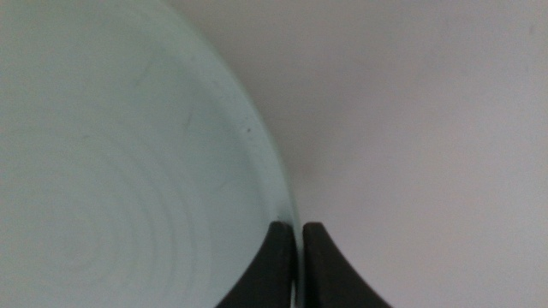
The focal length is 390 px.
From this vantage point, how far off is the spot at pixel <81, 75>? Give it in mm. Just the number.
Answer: 131
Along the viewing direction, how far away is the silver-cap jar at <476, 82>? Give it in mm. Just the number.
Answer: Not visible.
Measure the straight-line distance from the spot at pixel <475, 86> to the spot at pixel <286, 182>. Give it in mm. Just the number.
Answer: 80
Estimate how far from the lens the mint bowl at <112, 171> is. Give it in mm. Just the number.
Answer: 139
